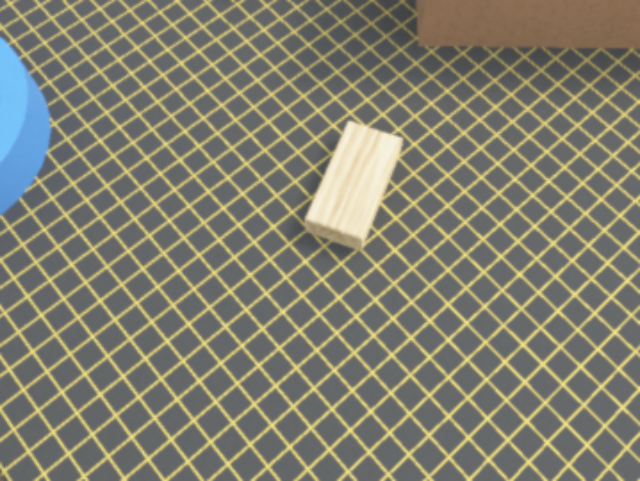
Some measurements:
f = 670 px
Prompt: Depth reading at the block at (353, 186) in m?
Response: 0.272 meters.

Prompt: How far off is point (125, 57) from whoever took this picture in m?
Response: 0.314 meters.

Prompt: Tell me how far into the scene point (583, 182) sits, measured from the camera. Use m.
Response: 0.285 meters.

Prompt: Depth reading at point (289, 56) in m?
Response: 0.313 meters.

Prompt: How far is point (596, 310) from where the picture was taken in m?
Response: 0.264 meters.

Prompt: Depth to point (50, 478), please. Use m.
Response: 0.243 meters.

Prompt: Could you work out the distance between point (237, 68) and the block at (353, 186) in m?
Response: 0.087 meters.

